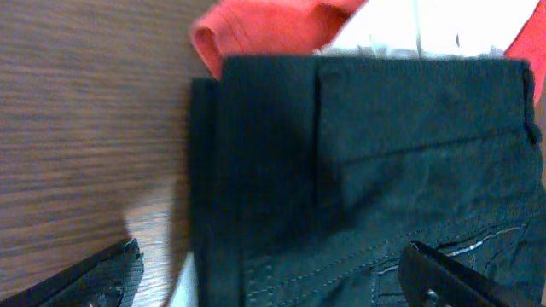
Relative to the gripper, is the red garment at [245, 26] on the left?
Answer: Yes.
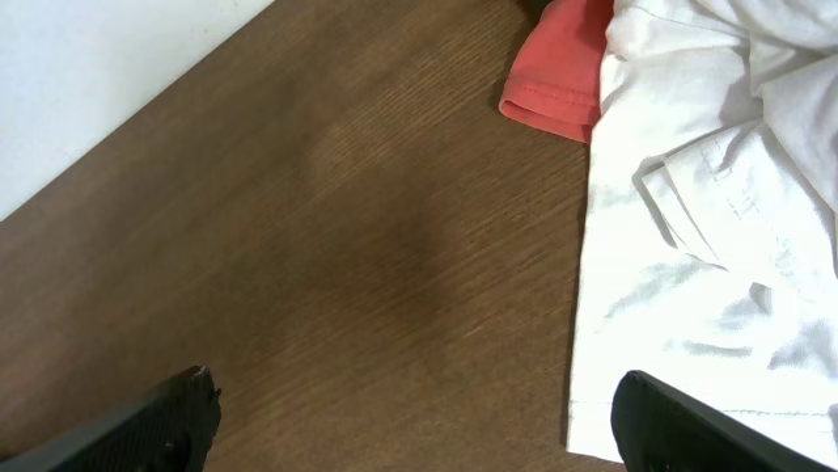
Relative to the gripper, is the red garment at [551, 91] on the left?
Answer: No.
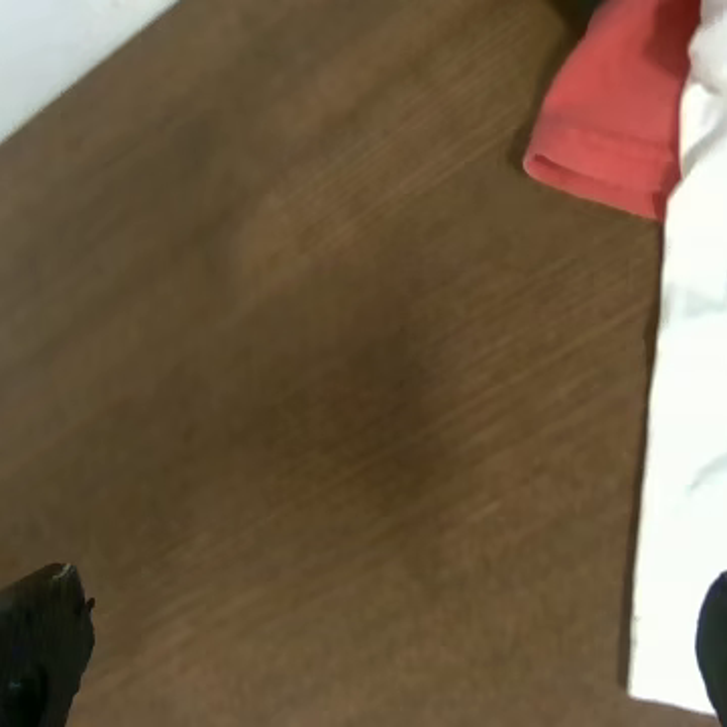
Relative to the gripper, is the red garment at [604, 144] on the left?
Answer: No.
